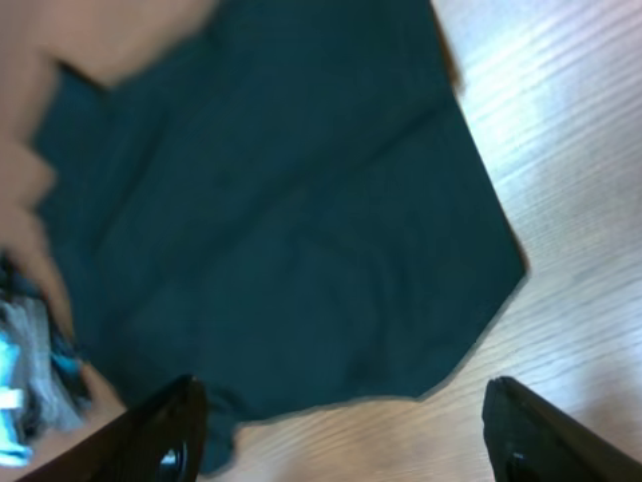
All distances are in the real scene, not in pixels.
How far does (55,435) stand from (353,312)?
2.385ft

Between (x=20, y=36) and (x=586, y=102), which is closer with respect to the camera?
(x=586, y=102)

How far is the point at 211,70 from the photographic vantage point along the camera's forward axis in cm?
41.8

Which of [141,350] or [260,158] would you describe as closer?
[260,158]

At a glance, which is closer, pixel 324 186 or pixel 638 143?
pixel 638 143

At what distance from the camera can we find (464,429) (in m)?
0.384

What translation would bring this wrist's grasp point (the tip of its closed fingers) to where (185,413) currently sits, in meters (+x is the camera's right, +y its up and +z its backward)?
(-0.031, 0.001, 0.010)

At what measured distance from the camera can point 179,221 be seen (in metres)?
0.496

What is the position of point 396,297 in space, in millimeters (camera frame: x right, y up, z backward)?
(68, -50, -383)

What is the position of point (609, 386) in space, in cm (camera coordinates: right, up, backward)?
(21.6, -10.9, -31.1)

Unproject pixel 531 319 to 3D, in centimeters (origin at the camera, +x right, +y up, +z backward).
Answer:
(16.4, -6.1, -32.8)

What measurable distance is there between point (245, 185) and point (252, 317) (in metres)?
0.147

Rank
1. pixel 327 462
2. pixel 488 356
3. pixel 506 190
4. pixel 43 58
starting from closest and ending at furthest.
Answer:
1. pixel 506 190
2. pixel 488 356
3. pixel 327 462
4. pixel 43 58

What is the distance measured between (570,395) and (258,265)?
304 millimetres

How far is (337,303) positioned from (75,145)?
1.298 feet

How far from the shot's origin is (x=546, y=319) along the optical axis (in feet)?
1.056

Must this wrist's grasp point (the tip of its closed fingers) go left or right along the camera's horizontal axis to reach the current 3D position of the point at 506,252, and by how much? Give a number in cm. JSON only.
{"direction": "right", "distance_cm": 13.7}

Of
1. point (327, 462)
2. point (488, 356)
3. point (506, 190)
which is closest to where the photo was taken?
point (506, 190)

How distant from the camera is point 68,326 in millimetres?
689

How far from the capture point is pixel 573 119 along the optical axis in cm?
27.9

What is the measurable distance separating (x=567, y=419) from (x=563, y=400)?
0.321 metres

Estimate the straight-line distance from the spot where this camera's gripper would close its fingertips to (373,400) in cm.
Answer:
35.8

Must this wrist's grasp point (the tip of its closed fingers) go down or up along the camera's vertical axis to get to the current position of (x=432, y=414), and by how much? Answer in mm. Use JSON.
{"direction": "down", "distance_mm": 126}

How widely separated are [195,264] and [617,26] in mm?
438

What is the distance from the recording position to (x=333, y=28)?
345 millimetres

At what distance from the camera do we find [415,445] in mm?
416

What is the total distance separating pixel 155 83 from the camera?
0.459m
